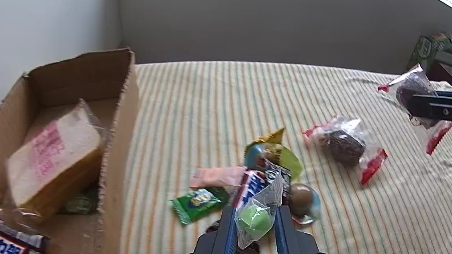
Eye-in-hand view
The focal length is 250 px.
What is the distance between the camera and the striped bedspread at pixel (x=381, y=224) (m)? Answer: Approx. 0.203m.
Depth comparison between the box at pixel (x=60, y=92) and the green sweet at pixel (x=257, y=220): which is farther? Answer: The box.
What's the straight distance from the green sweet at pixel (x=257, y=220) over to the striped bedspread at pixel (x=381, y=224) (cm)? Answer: Approx. 15.3cm.
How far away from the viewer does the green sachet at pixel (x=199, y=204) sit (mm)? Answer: Approx. 192mm.
